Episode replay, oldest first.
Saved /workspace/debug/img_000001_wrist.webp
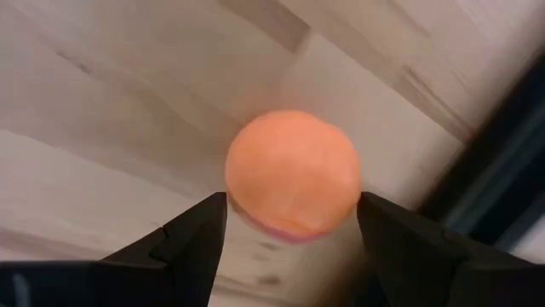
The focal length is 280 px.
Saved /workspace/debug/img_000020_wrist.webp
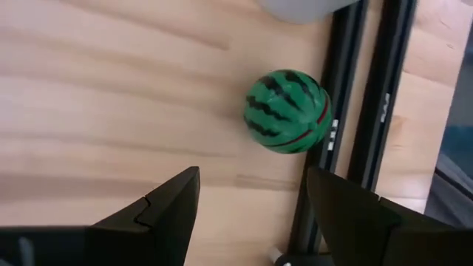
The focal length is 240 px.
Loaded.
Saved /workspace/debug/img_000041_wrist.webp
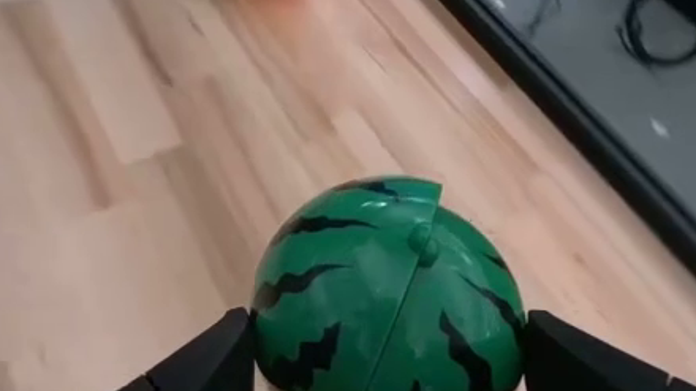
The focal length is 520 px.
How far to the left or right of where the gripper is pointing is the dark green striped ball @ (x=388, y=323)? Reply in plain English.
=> The horizontal offset in the image from the tool tip to the dark green striped ball @ (x=388, y=323) is 0.4 cm to the left.
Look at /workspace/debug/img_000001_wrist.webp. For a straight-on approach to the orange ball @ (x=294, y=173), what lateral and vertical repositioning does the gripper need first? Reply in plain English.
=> Getting the TCP in line with the orange ball @ (x=294, y=173) takes 0.4 cm to the left and 2.2 cm up.
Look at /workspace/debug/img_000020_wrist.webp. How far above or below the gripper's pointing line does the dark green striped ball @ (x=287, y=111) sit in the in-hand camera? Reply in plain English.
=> In the wrist view, the vertical jog that puts the tool tip in line with the dark green striped ball @ (x=287, y=111) is 1.6 cm up.
